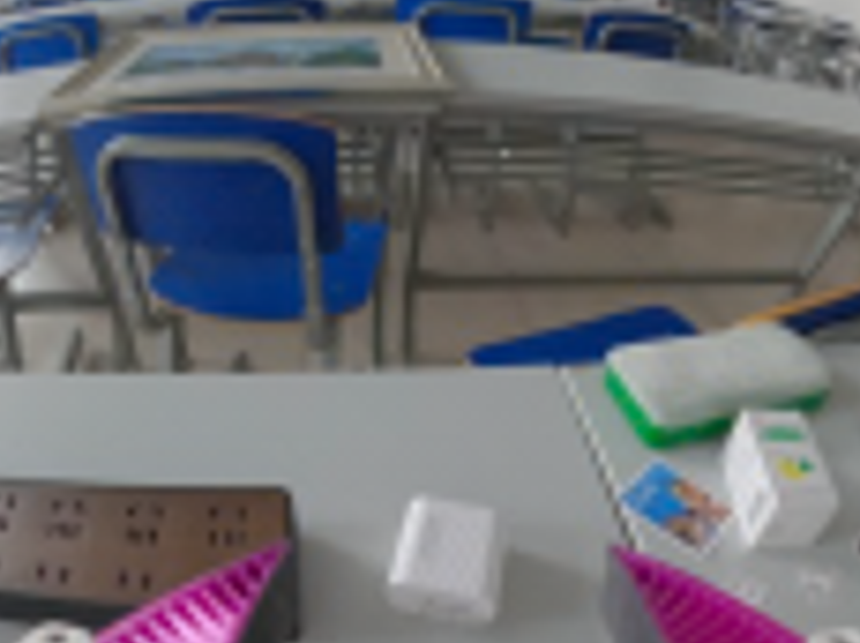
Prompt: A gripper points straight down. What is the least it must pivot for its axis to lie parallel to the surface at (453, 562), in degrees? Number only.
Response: 84

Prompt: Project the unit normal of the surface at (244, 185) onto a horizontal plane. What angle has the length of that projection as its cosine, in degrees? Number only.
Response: 10

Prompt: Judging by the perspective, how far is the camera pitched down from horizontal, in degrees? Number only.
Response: 36

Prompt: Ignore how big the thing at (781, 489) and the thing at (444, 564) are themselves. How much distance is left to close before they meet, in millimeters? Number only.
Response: 137

